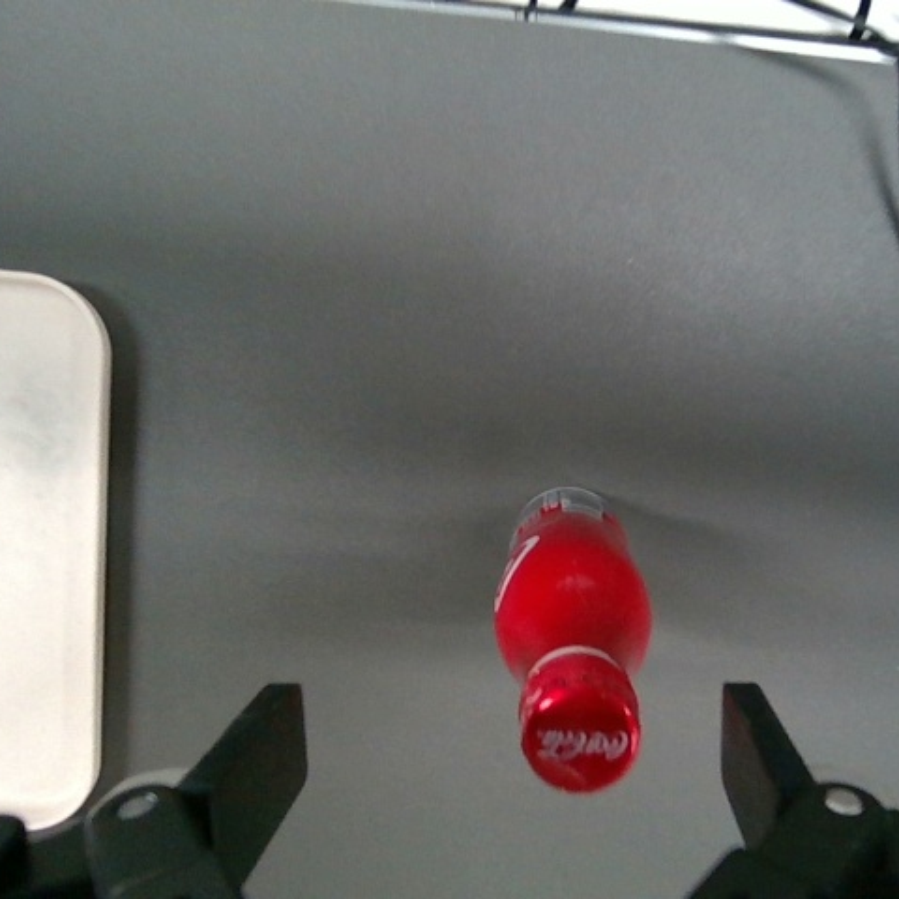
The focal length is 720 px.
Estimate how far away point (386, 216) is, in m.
0.325
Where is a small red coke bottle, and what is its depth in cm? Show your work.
Location: (572, 600)
Edges: (503, 656), (651, 622)
Size in the image = sqrt((651 - 503)^2 + (656 - 622)^2) = 152 px
Physical size ≈ 4.6 cm
Distance from the camera = focal length * physical size / size in the image = 720 * 4.6 / 152 = 21.8 cm
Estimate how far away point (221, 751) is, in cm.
11.3
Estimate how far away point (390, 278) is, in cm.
32.7
